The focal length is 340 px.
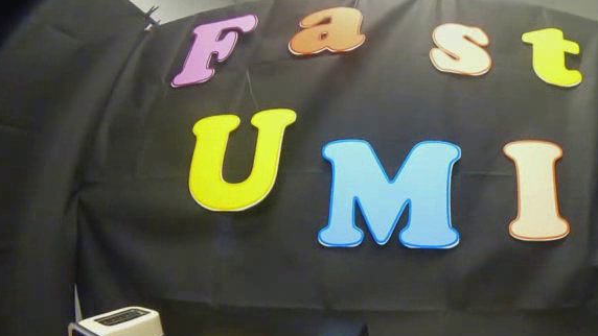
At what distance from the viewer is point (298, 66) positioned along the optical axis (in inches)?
38.12

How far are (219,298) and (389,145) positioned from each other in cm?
64.6

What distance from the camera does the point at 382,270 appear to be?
2.400 feet

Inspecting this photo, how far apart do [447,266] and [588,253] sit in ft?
1.22

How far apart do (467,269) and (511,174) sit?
0.951 feet

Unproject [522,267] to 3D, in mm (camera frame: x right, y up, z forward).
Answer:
(509, -251, 617)

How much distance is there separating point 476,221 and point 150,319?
86.1 cm

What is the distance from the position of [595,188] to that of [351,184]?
0.63 metres

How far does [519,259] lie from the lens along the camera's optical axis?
0.63 metres

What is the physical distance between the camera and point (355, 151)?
0.83 meters

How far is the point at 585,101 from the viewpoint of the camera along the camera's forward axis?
2.270 feet

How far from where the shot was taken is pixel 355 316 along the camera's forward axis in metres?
0.72

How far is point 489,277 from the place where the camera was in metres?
0.64

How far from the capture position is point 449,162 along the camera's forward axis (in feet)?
2.46

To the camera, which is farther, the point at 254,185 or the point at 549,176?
the point at 254,185

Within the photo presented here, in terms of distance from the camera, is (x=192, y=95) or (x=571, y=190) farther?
(x=192, y=95)

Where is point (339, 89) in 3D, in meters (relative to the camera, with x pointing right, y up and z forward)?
(0.093, 0.244, 0.902)

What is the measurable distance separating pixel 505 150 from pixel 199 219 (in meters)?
0.84

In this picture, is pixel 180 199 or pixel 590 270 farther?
pixel 180 199

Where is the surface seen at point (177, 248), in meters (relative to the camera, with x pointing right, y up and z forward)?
(-0.380, -0.237, 0.945)

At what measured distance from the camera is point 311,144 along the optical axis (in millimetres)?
879
